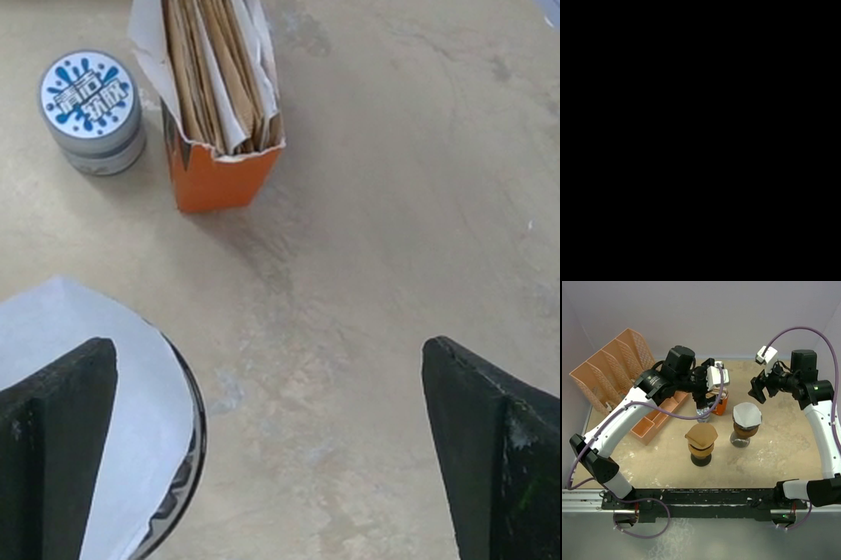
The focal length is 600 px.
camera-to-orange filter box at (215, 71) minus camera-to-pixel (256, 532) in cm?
-9.1
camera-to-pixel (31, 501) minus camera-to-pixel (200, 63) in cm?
-24.8
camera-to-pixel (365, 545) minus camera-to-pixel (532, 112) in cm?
-7.0
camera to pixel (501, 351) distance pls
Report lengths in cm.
48.1
